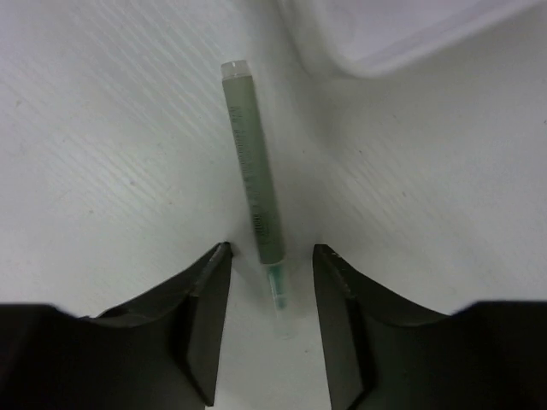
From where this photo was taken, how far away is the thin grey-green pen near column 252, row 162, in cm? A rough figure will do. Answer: Around 14cm.
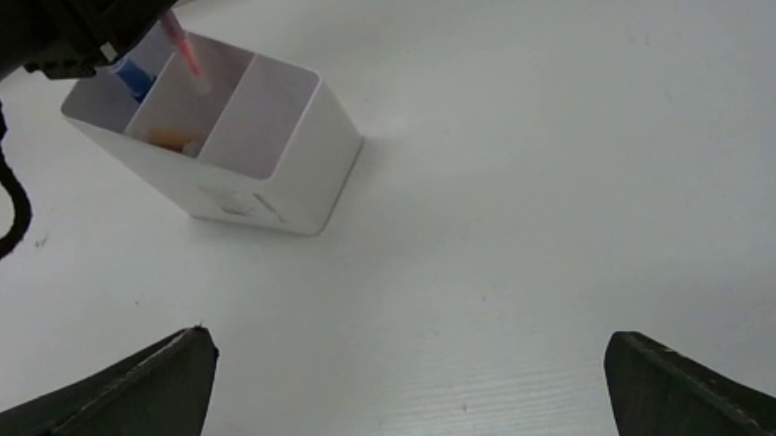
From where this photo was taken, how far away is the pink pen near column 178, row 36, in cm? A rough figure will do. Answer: Around 46cm.
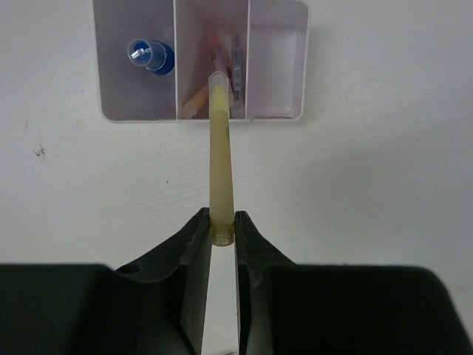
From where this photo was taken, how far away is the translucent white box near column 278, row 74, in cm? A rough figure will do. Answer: Around 30cm.
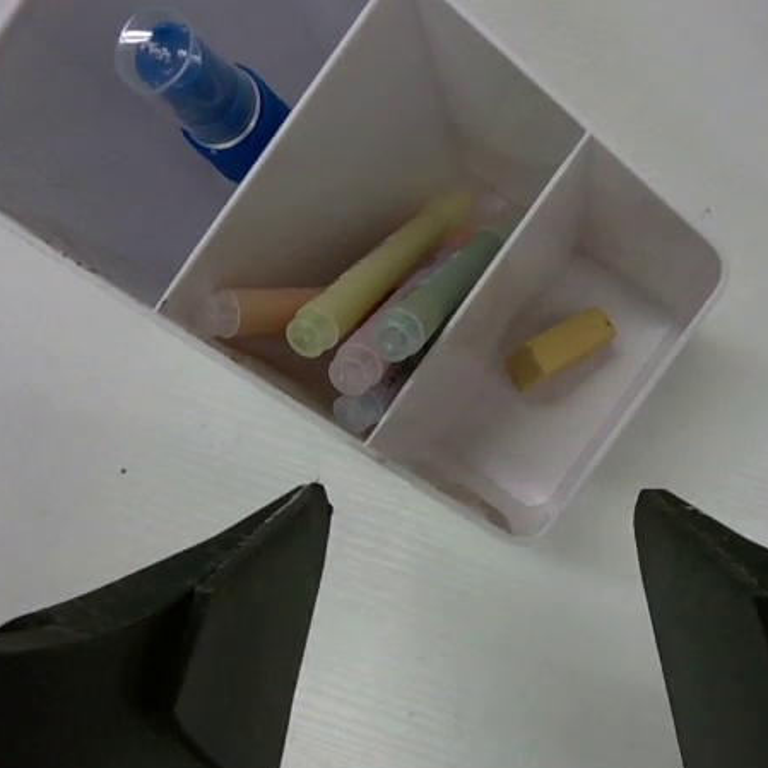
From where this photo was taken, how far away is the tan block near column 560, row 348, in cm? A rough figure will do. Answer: Around 22cm.
